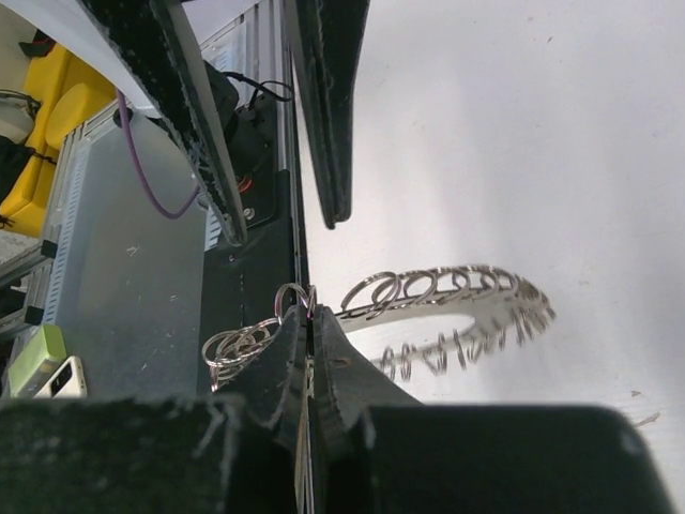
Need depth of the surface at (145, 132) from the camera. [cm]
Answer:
75.9 centimeters
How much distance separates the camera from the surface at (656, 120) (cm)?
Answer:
34.8 centimeters
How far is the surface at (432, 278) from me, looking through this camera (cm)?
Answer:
37.2 centimeters
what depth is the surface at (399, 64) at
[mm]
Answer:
507 millimeters
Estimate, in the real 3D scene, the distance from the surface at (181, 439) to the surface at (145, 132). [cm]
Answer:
82.7 centimeters
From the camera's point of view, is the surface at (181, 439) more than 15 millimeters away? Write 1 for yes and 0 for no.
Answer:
1
